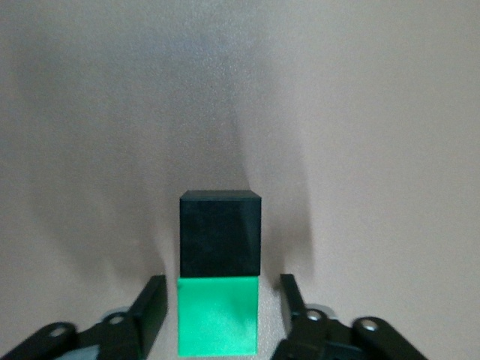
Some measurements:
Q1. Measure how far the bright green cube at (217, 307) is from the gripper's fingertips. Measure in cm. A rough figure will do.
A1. 4 cm

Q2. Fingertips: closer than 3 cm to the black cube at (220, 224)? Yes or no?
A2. no

